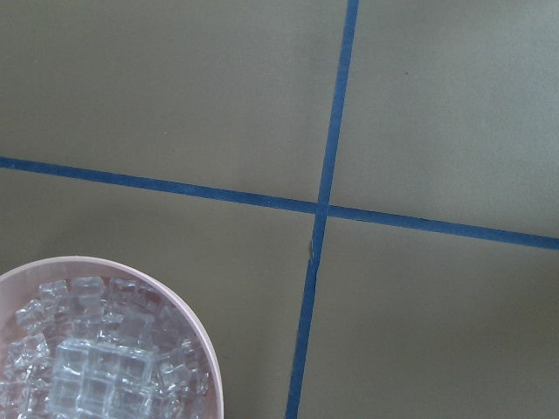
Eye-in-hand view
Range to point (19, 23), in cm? Approx. 39.3 cm
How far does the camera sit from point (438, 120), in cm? Approx. 36.2 cm
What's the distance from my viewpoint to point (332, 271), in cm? Approx. 35.3 cm
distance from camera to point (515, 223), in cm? Approx. 35.0 cm
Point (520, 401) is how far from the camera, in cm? Approx. 33.5 cm
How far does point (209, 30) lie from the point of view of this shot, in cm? Approx. 38.3 cm
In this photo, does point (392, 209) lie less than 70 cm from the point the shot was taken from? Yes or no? Yes
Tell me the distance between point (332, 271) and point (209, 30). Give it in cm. Approx. 25.3 cm
